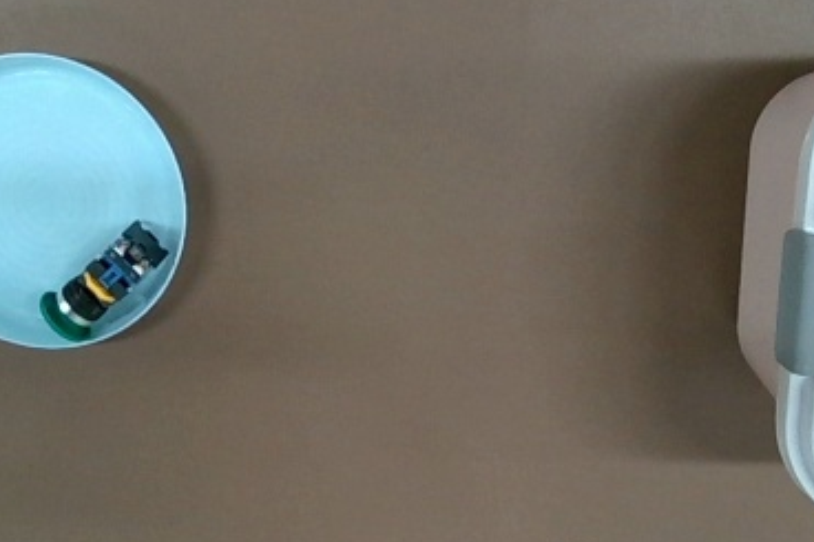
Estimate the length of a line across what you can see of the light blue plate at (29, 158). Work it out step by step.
True size ≈ 18.4 cm
Edge pixels: (38, 54), (38, 346)
Size in the image = 346 - 54 = 292 px
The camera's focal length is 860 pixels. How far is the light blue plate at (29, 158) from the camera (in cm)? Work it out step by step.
Depth = focal length × true size / size in the image = 860 × 18.4 / 292 = 54.2 cm
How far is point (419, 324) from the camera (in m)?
0.551
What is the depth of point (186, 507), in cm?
59.1
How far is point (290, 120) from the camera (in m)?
0.525
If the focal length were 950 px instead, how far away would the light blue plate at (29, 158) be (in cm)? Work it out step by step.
Depth = focal length × true size / size in the image = 950 × 18.4 / 292 = 59.9 cm
